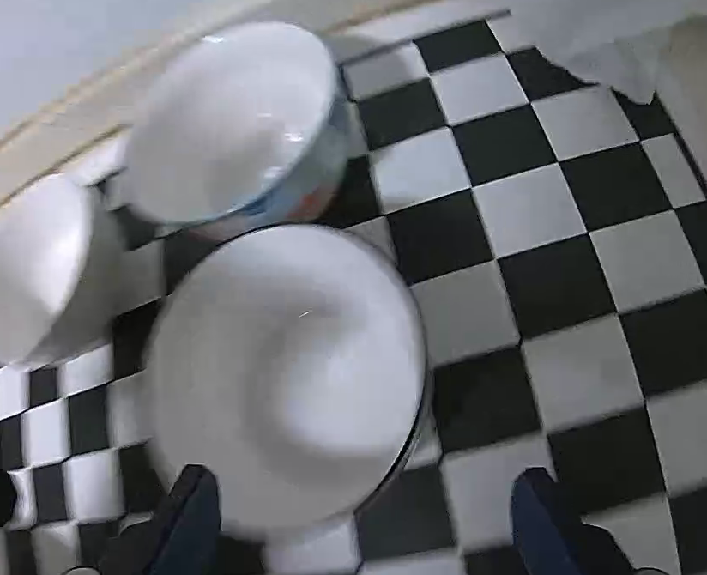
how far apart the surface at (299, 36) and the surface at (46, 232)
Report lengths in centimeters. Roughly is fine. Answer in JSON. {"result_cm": 19}
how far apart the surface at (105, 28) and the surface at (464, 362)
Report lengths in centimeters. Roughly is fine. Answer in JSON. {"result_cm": 29}
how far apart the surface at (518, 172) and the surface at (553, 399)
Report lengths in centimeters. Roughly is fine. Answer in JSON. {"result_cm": 10}
